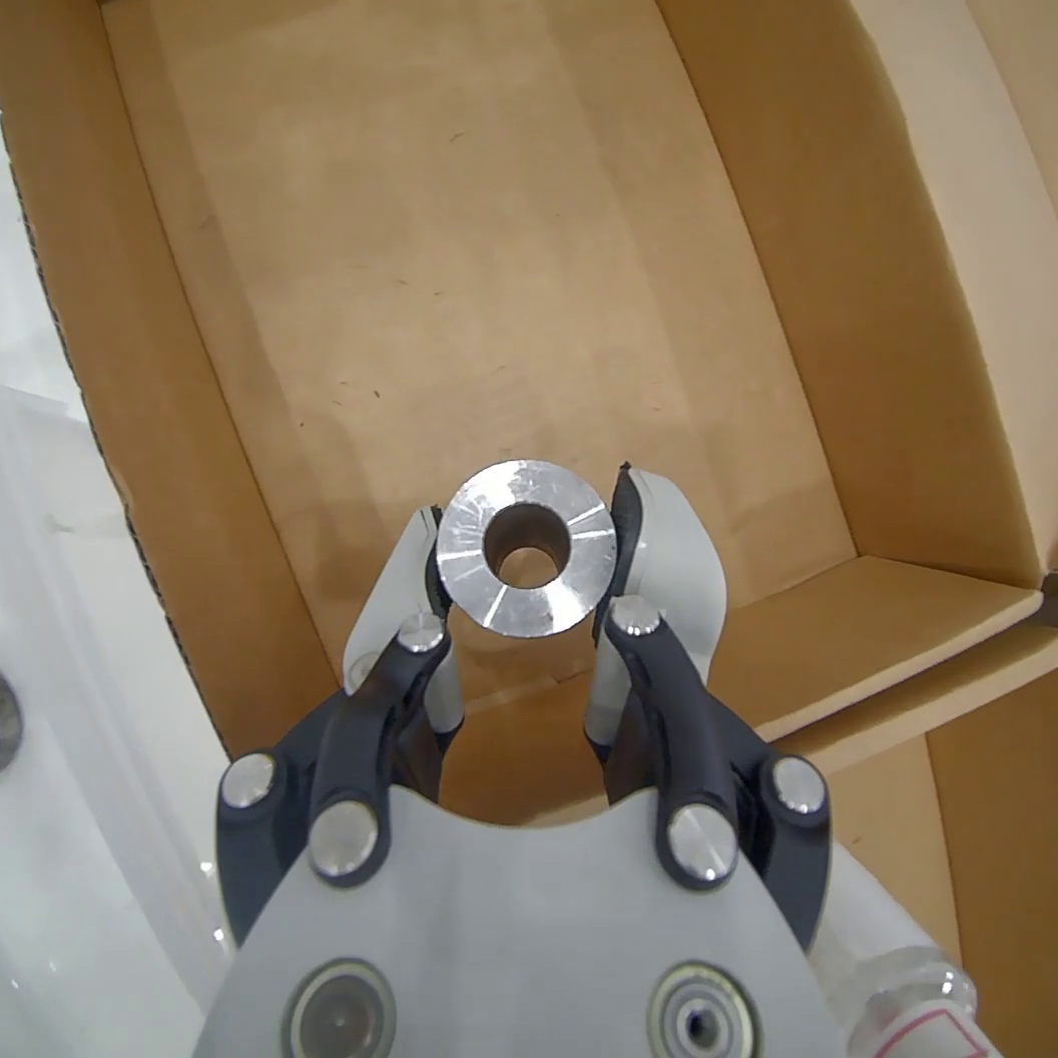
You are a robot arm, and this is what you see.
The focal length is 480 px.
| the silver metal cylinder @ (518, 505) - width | 1.6 in |
